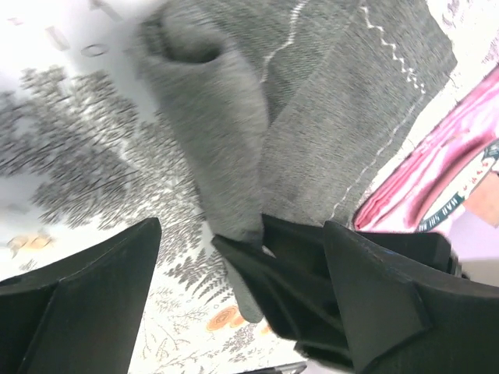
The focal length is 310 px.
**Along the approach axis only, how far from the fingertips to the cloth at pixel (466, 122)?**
8.3in

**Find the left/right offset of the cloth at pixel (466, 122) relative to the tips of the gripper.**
right by 10.4in

